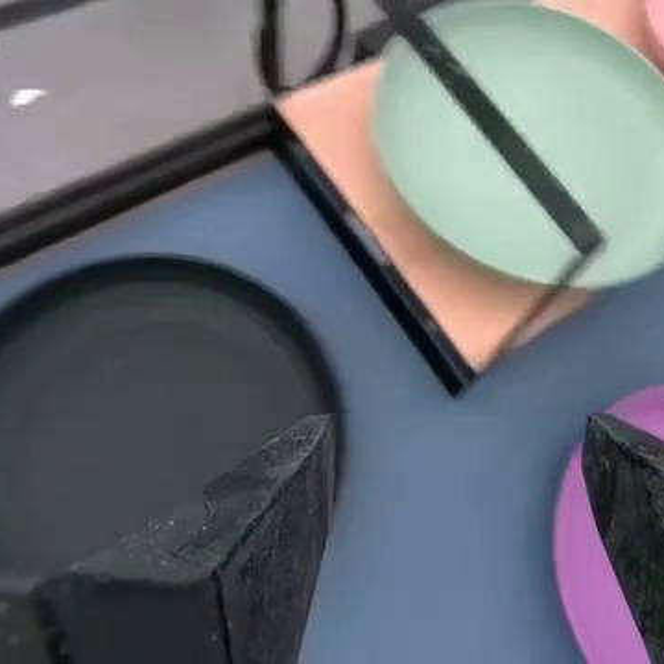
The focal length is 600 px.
Tell me whether the black plate at (96, 406) sits left of the fingers.
Options: No | Yes
Answer: Yes
how far in front of the tool tip is the black plate at (96, 406), along the approach
Options: 61 mm | 297 mm | 175 mm | 103 mm
Answer: 175 mm
